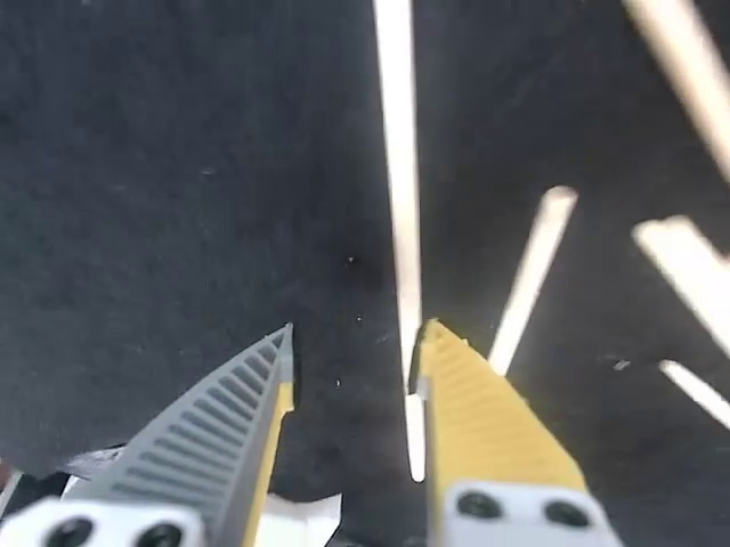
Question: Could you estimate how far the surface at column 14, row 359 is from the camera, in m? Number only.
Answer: 0.175

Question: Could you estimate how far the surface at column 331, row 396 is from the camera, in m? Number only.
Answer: 0.179

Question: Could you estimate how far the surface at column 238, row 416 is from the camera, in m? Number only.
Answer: 0.097

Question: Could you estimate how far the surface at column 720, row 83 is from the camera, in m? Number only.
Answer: 0.100

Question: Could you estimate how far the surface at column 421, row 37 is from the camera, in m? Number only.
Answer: 0.097

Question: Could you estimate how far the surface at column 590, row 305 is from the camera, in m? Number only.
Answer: 0.142

